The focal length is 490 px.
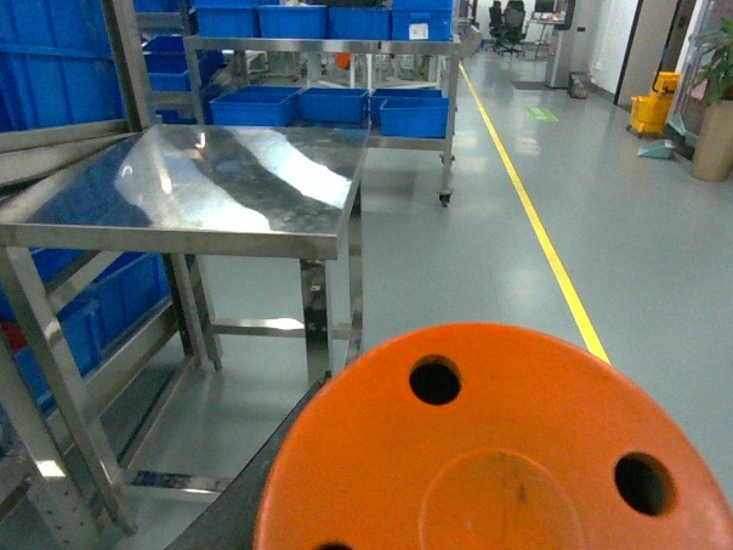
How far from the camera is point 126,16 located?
3.642 ft

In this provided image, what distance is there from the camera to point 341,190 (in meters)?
0.860

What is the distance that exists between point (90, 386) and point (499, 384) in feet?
4.137

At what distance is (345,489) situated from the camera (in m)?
0.066

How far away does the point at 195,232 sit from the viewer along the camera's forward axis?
0.703m

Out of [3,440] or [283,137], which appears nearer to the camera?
[3,440]

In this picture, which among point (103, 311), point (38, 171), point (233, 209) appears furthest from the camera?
point (103, 311)

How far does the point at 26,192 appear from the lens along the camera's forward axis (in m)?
0.831

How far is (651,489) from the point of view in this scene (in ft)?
0.227

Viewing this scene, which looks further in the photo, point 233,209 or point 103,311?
point 103,311

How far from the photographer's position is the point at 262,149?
1.077 m

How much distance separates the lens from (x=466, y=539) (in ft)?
0.204

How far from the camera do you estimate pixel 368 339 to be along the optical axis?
180.5 cm

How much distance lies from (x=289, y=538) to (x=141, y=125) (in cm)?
133.5

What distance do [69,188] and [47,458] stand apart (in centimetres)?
50.5

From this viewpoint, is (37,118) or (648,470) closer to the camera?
(648,470)

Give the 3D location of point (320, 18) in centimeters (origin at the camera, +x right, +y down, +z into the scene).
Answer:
(-24.6, -139.1, 266.6)

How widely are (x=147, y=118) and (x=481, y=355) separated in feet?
4.398

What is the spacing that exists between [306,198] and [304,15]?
2208mm

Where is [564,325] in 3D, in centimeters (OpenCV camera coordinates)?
(77.9, 20.1, 189.5)

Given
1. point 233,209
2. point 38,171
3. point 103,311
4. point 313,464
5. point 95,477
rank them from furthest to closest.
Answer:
1. point 103,311
2. point 95,477
3. point 38,171
4. point 233,209
5. point 313,464

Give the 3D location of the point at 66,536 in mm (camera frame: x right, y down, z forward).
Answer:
(-618, 539, 1002)

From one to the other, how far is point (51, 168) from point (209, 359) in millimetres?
851
